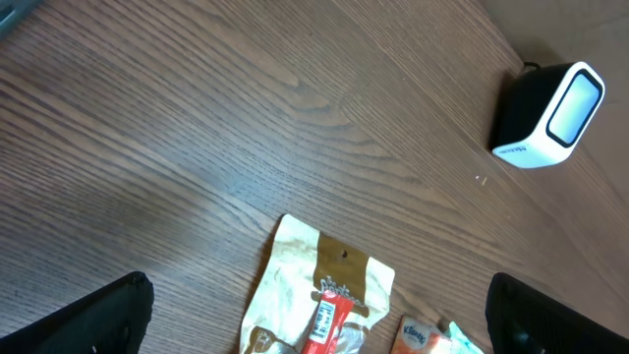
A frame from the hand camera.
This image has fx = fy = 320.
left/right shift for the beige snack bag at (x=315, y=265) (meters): right: 0.001
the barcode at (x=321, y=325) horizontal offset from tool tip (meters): right: 0.006
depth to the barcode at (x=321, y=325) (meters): 0.270
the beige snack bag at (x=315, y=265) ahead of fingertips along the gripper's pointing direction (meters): 0.151
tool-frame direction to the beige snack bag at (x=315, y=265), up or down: down
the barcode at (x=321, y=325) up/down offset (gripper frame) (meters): down: 0.159
